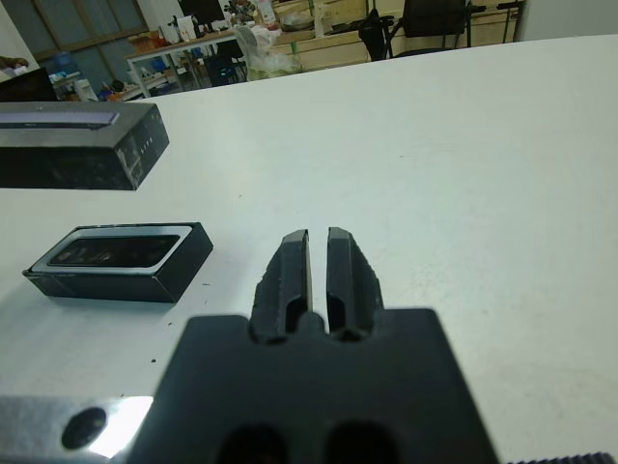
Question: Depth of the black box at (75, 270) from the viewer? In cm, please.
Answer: 16.7 cm

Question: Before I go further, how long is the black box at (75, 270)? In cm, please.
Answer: 11.0 cm

